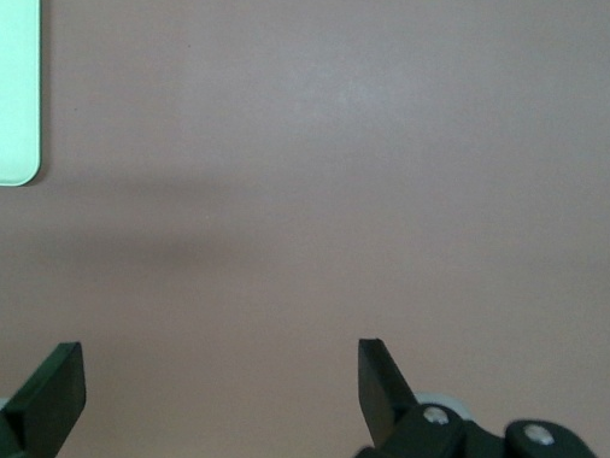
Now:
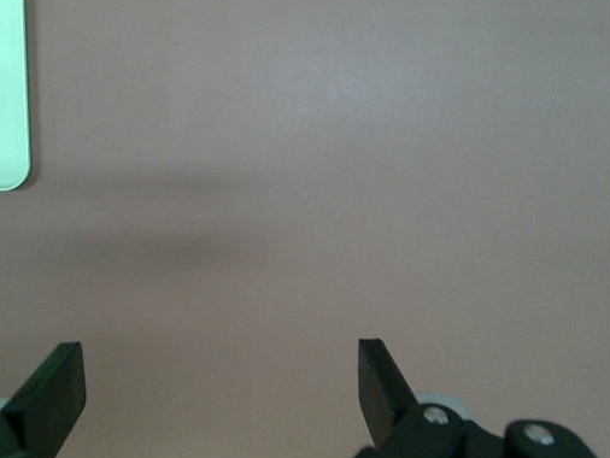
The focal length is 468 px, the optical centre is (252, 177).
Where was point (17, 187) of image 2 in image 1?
[26, 183]
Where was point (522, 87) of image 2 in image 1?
[526, 99]
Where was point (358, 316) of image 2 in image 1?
[360, 320]
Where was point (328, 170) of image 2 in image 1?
[335, 175]
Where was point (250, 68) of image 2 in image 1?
[261, 72]
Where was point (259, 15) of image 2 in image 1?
[272, 20]
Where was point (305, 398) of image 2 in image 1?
[306, 401]
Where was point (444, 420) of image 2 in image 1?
on the gripper
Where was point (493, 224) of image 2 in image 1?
[495, 233]
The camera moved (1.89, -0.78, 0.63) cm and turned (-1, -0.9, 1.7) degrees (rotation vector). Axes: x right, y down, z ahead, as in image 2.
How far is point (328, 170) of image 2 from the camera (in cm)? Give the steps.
Same point in image 1: (335, 175)
Lens distortion: small
With the camera's turn undone = (335, 175) rotated by (1, 0.9, -1.7) degrees = (342, 164)
Parallax in x = 342 - 328 = 14 px
Pixels from centre = 342 - 252 = 90 px
Depth = (focal length * move right - pixels from centre * move ahead) / parallax = (468 * 1.89 - 90 * 0.63) / 14 = (884.52 - 56.7) / 14 = 827.82 / 14 = 59.1 cm
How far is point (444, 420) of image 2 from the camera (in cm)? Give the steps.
Same point in image 1: it moves with the camera, so can't triangulate
Estimated depth ≈ 10.1 cm
